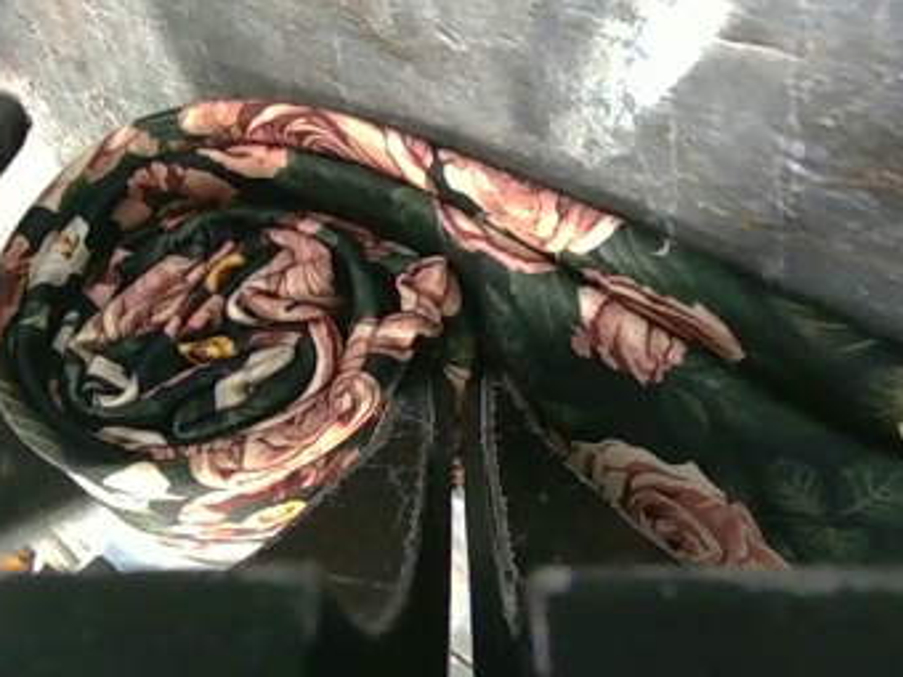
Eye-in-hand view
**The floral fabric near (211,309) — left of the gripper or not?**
Yes.

